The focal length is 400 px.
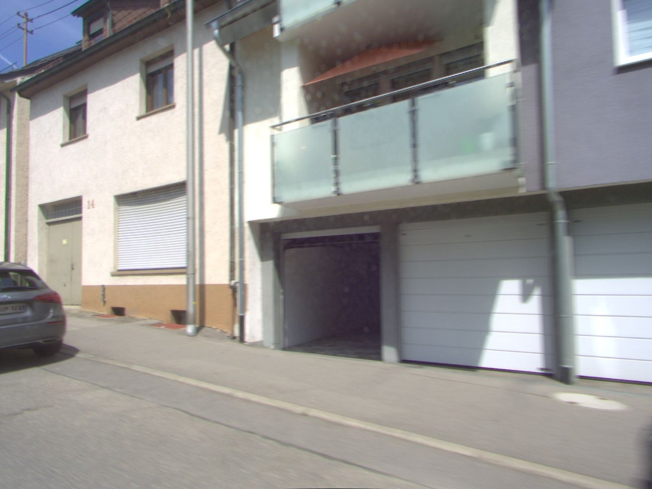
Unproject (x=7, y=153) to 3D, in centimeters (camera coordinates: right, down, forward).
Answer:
(-1061, -290, 1359)

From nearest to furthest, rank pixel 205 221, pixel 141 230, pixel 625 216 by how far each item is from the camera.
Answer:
pixel 625 216, pixel 205 221, pixel 141 230

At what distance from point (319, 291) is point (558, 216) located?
5.52 metres

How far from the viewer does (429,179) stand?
5.17 metres

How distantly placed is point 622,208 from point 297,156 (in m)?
4.66

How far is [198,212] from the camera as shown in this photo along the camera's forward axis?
8.53 m

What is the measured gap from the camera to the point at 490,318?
236 inches

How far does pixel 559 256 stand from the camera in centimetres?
532

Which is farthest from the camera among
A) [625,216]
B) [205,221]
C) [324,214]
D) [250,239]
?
[205,221]

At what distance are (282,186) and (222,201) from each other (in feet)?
7.18

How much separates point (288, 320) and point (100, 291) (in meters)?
5.40

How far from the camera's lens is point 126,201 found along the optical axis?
10.1 m

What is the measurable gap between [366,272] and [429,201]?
19.1 feet

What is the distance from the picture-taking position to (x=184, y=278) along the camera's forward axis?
8.70 meters

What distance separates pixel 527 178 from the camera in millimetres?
5305

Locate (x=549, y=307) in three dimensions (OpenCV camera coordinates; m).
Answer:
(3.17, 0.86, 5.60)

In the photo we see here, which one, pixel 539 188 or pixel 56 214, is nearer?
pixel 539 188

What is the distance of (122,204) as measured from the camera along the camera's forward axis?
10175mm

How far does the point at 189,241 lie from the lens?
7.62m

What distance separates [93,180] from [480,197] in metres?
9.86

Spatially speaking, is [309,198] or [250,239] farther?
[250,239]

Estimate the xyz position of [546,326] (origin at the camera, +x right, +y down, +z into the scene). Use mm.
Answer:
(3129, 1119, 5606)

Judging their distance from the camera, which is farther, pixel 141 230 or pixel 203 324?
pixel 141 230
